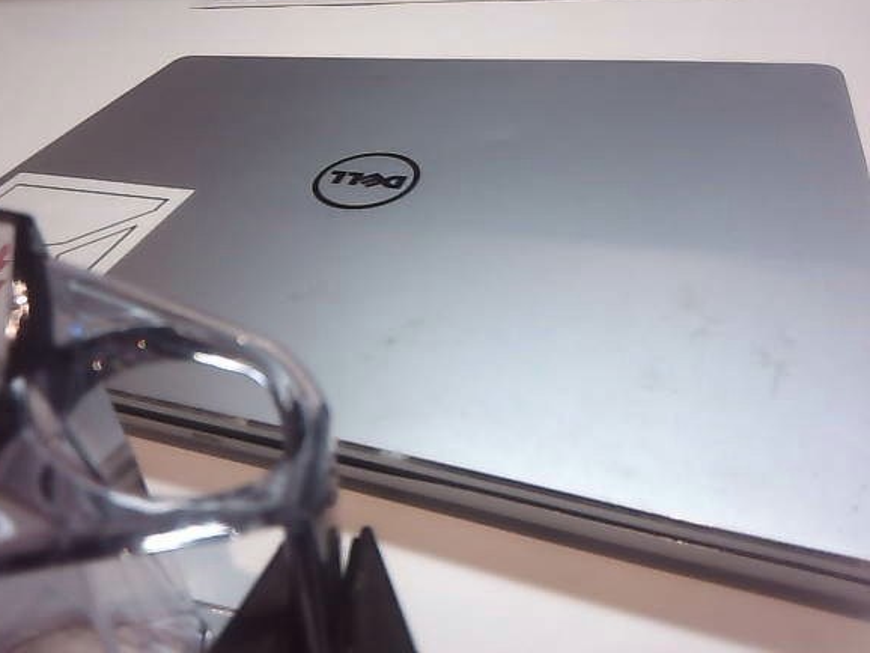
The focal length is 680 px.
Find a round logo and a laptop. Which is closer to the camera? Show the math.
Round logo: pixel (380, 178), depth ≈ 25.3 cm
Laptop: pixel (566, 288), depth ≈ 19.2 cm
Depths: 19.2 < 25.3
Answer: laptop
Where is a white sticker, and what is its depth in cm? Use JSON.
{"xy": [92, 220], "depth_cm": 25.3}
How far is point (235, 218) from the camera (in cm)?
24.2
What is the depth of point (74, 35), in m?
0.52
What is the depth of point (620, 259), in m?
0.20
